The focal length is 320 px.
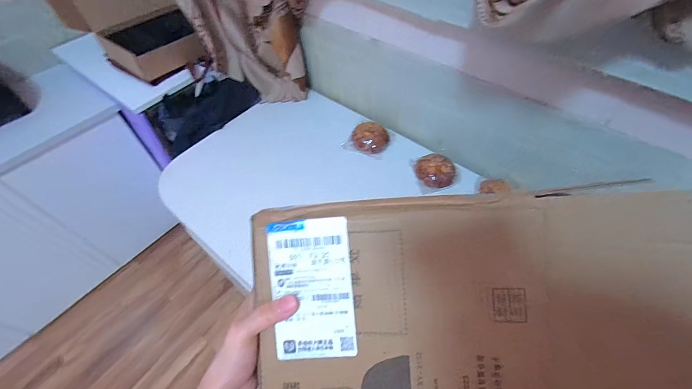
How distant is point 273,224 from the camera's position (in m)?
0.302

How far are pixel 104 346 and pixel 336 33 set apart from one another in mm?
1498

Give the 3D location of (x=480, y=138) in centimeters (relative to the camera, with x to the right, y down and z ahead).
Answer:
(33.1, -13.8, 78.0)

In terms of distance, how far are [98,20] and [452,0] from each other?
1105 millimetres

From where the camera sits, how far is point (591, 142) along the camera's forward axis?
2.052 feet

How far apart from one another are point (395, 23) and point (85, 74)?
1.087 meters

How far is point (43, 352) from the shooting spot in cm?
126.3

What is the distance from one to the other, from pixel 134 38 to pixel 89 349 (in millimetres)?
1223

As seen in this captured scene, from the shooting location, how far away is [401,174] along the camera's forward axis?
0.856m

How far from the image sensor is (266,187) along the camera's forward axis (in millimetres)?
928

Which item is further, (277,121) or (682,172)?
(277,121)

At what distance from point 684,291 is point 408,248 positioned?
0.611 ft

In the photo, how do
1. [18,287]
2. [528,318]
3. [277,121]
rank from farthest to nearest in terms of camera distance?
[18,287] → [277,121] → [528,318]

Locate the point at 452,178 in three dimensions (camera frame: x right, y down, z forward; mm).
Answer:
(273, -41, 815)

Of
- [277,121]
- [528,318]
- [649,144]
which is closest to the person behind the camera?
[528,318]

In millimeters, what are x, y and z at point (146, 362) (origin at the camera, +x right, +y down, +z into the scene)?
(-831, 699, 1320)

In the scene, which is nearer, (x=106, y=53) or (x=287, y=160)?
(x=287, y=160)

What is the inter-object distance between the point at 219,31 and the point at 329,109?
41.7cm

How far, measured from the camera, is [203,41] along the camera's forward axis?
1.002 metres

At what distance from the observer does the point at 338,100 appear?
1.039 m

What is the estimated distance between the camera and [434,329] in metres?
0.282

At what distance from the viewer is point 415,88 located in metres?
0.835
